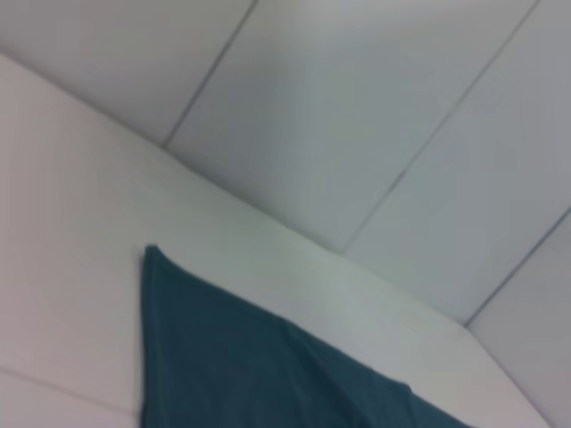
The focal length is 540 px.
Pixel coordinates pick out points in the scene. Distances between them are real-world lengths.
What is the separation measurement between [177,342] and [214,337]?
5.1 centimetres

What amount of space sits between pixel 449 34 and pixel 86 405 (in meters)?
0.826

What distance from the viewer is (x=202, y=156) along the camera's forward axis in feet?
3.026

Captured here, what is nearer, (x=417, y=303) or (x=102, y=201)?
(x=102, y=201)

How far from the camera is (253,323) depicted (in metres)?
0.585

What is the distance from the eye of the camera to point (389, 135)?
0.980m

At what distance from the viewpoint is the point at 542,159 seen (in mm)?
1077

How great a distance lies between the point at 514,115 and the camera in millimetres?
1021

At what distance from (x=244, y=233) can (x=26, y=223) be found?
386 mm

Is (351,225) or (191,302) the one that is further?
(351,225)

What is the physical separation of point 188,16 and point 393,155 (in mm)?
430

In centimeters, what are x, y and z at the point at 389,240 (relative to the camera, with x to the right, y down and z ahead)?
(21.7, 4.5, 107.6)

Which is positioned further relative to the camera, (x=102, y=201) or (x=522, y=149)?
(x=522, y=149)

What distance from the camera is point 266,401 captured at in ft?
1.564

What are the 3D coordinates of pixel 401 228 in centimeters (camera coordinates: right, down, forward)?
(23.9, 2.2, 107.0)

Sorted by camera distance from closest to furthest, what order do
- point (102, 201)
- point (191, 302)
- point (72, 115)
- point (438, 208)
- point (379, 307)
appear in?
1. point (191, 302)
2. point (102, 201)
3. point (72, 115)
4. point (379, 307)
5. point (438, 208)

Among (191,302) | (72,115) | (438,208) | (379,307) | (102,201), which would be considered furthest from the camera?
(438,208)

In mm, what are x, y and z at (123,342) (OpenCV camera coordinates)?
(-121, 98, 425)

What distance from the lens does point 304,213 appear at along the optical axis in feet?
3.307

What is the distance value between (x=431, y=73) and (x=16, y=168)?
2.263 feet

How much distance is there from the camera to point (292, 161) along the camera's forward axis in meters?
0.961

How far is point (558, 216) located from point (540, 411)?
1.318 ft

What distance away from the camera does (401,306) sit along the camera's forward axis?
103.2 centimetres
